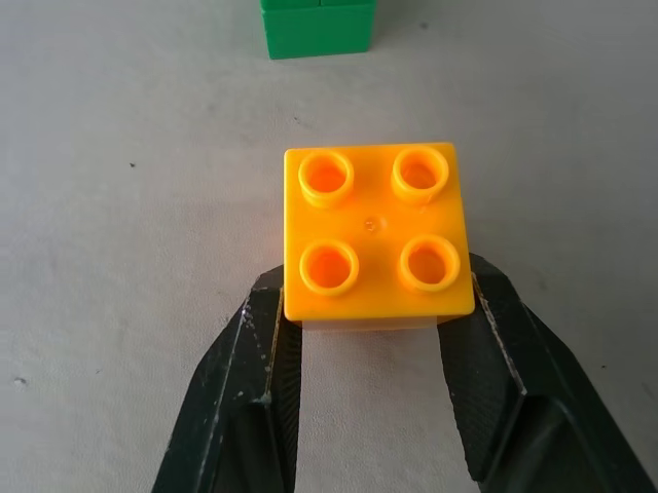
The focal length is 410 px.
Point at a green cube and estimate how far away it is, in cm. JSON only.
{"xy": [317, 28], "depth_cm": 12.9}
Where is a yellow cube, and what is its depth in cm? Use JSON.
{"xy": [375, 233], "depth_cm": 7.3}
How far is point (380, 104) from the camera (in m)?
0.136
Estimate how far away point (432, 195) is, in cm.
7.2
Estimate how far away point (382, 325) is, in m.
0.080
